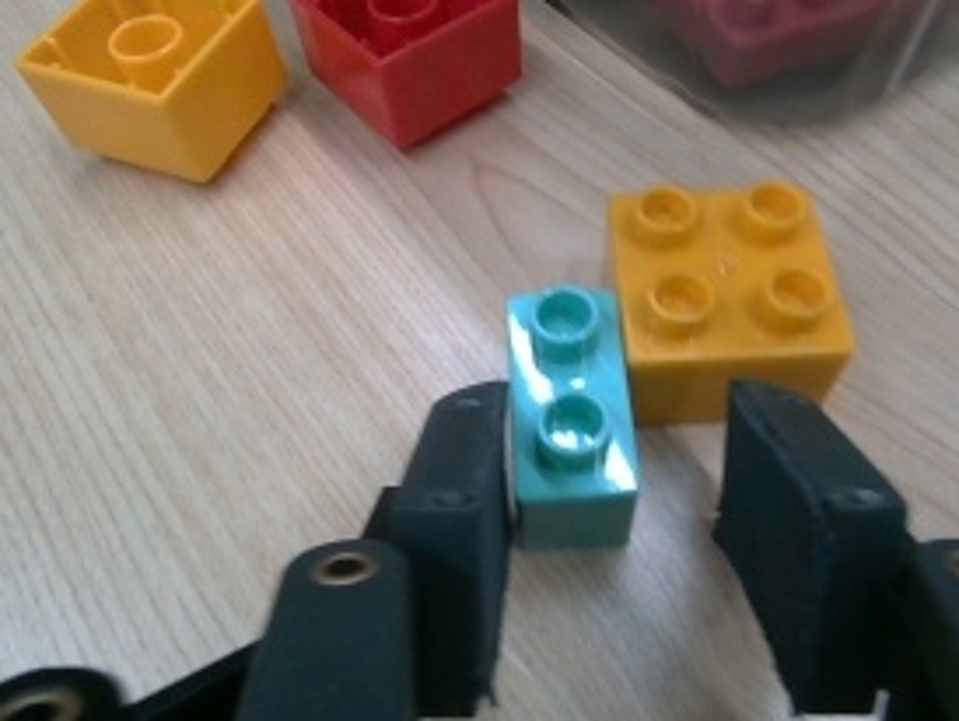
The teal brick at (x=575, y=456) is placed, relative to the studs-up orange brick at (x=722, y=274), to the left in this shot.
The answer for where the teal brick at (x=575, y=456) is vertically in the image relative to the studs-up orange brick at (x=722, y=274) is down.
